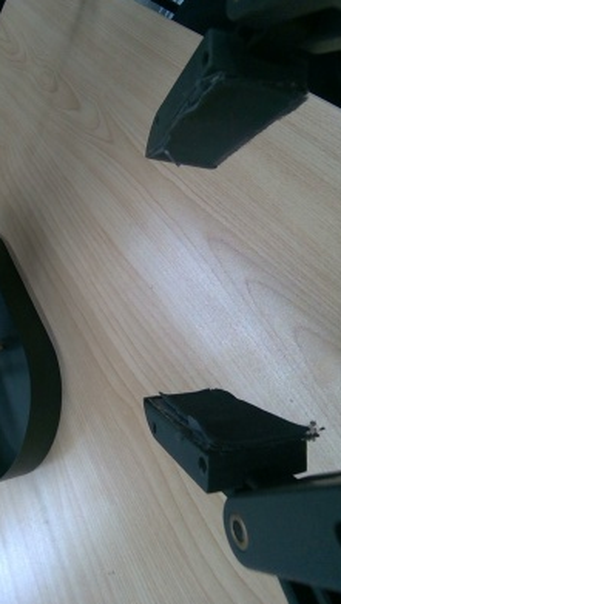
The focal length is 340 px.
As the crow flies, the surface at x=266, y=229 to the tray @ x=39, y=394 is 212 mm.
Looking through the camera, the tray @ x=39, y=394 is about 269 mm away.
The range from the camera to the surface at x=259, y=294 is 193 mm.
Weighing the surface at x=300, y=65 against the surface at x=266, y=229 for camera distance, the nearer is the surface at x=300, y=65.
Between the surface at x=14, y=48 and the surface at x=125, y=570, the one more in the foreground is the surface at x=125, y=570.
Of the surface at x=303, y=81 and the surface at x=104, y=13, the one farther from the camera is the surface at x=104, y=13.
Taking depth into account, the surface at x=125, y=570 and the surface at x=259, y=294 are 206 mm apart.
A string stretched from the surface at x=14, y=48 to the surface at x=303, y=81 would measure 496 mm.
